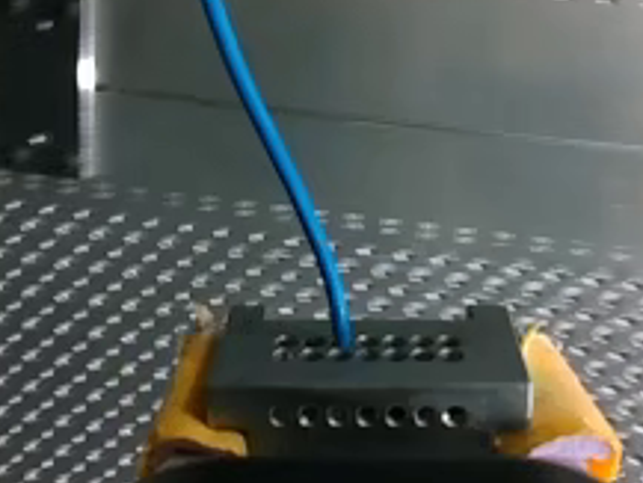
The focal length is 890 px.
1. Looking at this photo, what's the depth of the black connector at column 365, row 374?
approx. 11.2 cm
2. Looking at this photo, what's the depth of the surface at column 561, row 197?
approx. 45.0 cm
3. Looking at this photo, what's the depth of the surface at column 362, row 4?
approx. 44.0 cm
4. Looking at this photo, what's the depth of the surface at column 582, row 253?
approx. 45.6 cm
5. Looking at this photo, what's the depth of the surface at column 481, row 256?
approx. 46.6 cm
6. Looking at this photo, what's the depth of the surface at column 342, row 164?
approx. 46.6 cm
